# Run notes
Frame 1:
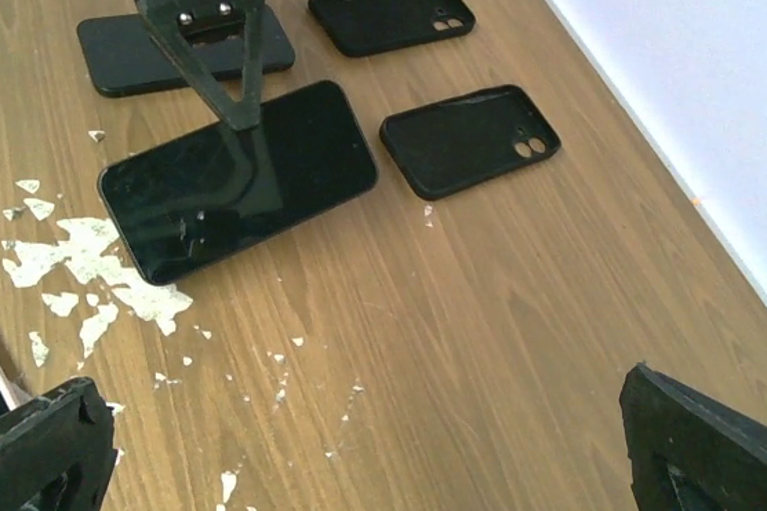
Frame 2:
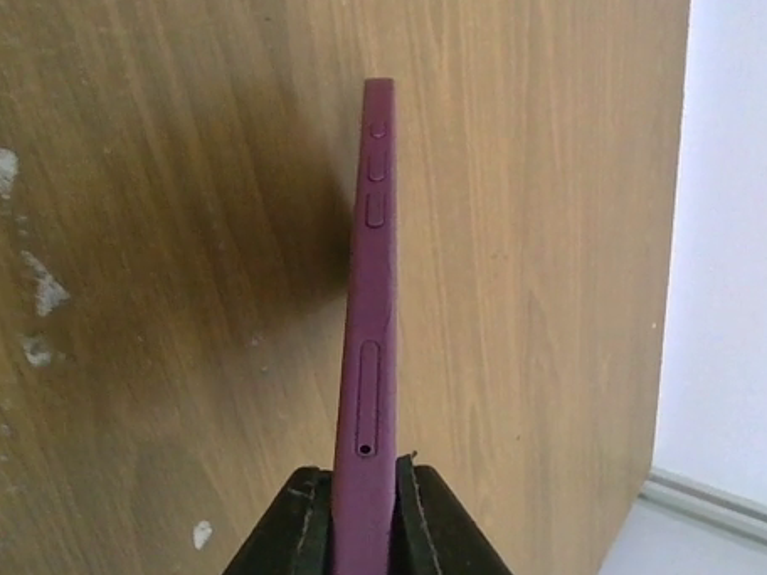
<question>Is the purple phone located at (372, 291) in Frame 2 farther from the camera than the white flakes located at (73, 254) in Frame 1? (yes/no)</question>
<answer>No</answer>
